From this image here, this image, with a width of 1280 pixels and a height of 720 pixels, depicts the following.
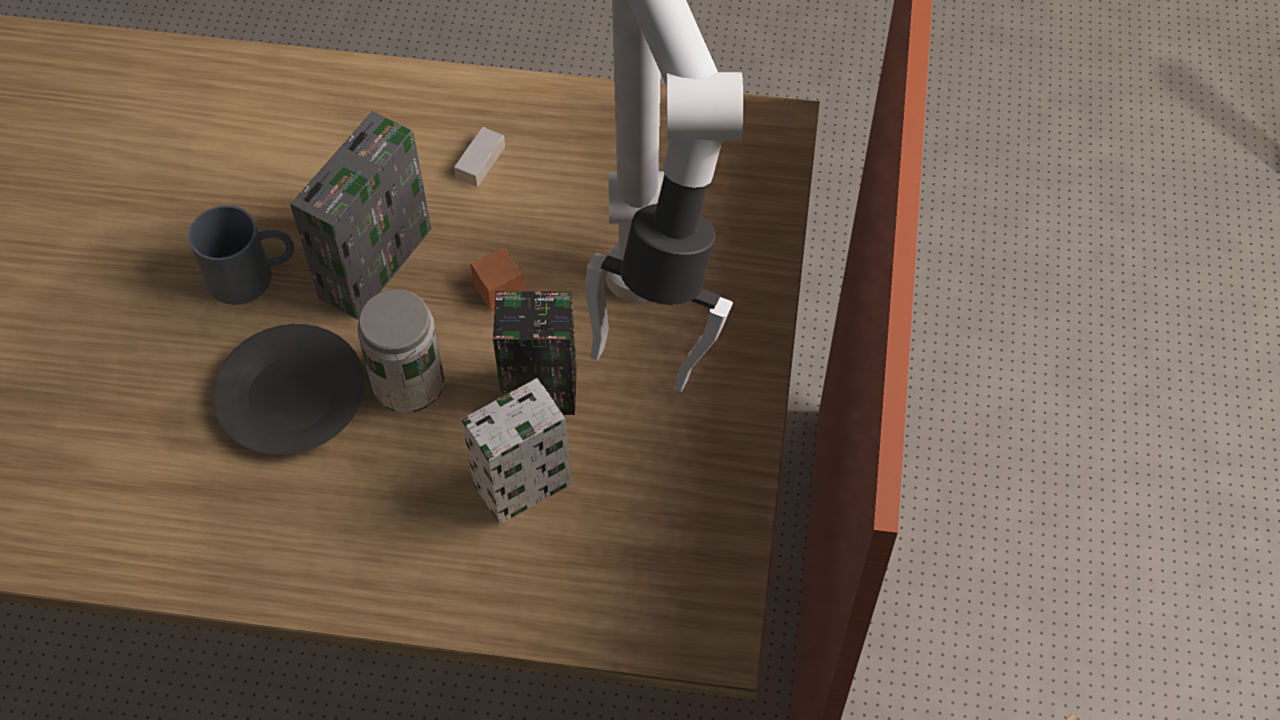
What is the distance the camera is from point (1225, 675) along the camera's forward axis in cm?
267.5

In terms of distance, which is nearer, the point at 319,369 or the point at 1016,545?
the point at 319,369

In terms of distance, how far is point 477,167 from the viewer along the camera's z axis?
2121 mm

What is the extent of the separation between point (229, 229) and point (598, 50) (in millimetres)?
1447

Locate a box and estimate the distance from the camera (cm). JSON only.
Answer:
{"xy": [536, 343], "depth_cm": 182.9}

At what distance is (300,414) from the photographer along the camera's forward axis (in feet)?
6.436

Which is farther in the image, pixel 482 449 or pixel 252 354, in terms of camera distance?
pixel 252 354

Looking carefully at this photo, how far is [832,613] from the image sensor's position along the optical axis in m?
1.838

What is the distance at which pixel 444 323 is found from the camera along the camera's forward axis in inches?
79.96

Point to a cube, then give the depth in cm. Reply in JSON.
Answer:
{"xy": [496, 276], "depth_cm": 201.1}

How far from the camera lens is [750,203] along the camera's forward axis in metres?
2.122

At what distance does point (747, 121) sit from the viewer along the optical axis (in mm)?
2190

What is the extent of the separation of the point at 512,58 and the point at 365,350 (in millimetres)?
1583

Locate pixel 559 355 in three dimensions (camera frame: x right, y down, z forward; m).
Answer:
(-0.089, -0.005, 1.850)

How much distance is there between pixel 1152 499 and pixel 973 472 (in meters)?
0.301

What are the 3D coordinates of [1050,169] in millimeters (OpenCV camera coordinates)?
(779, -362, 3194)

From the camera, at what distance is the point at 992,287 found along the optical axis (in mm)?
3056

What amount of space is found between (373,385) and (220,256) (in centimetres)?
29.3

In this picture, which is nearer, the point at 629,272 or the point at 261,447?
the point at 629,272
